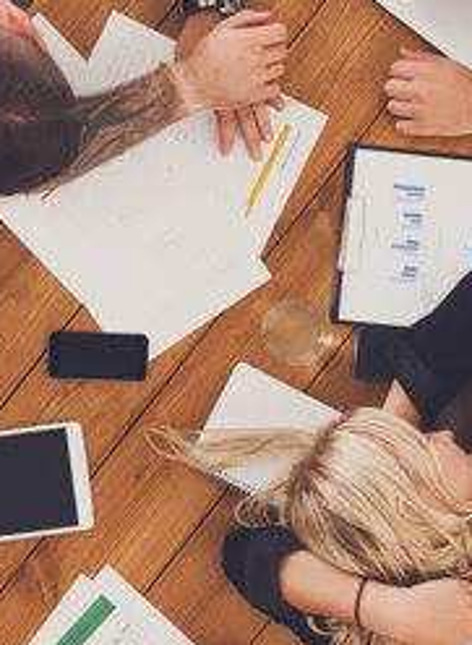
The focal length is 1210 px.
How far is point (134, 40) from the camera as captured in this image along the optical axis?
2018mm

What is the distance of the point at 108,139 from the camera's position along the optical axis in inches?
76.3

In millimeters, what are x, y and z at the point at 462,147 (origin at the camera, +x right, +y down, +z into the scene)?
(371, -285, 1992)

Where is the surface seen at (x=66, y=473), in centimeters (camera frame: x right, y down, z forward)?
(-28, 25, 197)

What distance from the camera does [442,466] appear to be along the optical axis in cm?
186

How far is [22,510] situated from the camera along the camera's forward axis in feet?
6.45

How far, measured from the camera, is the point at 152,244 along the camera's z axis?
199 centimetres

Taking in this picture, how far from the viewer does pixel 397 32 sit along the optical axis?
6.59 ft

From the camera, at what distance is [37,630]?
6.43 feet

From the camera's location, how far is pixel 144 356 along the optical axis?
1.97m

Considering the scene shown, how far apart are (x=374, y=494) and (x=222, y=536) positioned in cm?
29

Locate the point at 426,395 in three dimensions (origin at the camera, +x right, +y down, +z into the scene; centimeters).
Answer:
(30, 12, 190)

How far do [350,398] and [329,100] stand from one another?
0.49m

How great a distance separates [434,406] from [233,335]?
342 millimetres

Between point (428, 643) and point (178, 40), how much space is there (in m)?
1.04

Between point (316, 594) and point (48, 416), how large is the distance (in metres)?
0.52

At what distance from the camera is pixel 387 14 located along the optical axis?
2009 mm

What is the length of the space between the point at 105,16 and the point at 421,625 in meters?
1.10
